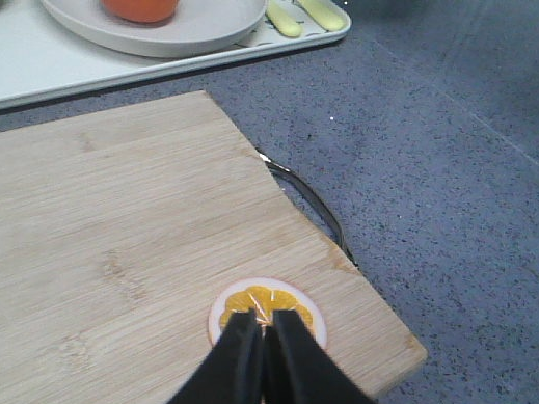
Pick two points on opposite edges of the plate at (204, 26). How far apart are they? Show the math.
Physical span ≈ 14.3 cm
Opposite edges: (70, 29), (251, 29)
Span in the image = 251 - 70 = 181 px
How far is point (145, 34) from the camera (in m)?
0.433
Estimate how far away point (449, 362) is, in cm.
27.5
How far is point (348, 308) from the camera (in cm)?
26.7
